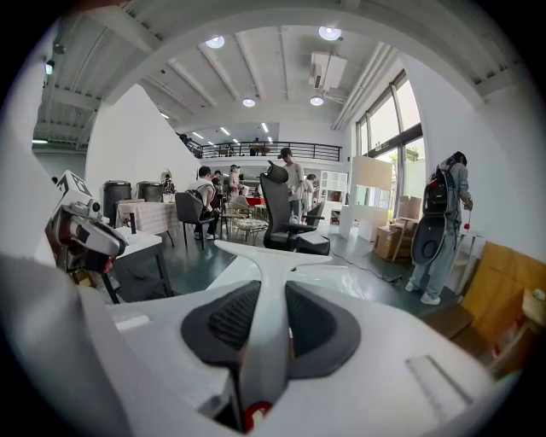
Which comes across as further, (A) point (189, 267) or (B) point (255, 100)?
(B) point (255, 100)

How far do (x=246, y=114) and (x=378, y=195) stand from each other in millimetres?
6775

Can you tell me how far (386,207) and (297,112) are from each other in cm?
594.3

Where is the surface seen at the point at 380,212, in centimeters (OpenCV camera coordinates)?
(243.4, -12.3, 250.2)

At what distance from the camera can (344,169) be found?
5276 mm

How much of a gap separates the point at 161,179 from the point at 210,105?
17.347 ft

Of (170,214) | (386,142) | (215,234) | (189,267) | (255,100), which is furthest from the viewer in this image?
(255,100)

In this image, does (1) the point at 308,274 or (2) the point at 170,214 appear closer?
(1) the point at 308,274

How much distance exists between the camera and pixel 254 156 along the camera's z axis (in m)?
5.994

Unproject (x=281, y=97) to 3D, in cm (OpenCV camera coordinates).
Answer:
(35.0, -603.6, 510.4)

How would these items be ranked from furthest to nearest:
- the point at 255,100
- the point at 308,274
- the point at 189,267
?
the point at 255,100
the point at 189,267
the point at 308,274

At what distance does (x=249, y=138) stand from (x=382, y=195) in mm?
6978

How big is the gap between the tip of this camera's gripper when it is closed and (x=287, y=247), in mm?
833

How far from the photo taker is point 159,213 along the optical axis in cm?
133.7

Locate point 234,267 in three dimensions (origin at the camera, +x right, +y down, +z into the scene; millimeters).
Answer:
(-199, 245, 590)

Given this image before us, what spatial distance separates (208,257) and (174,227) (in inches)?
28.51

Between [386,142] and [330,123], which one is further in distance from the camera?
[330,123]

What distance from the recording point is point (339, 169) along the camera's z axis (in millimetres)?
5427

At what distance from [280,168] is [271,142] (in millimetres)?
5775

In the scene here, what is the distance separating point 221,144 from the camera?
6.595 m

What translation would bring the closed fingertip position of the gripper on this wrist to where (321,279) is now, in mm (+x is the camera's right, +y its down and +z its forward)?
(222, 237, 442)

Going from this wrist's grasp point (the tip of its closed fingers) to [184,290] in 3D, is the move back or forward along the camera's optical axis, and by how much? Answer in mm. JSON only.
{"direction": "forward", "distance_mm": 799}

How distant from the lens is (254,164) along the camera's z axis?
6.026 meters

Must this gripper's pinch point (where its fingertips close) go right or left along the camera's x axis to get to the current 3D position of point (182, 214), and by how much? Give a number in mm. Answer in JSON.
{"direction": "left", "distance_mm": 1221}

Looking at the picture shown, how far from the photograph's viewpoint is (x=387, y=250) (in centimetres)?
165.8

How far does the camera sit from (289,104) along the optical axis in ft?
17.072

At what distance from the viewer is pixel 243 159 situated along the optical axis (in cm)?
600.8
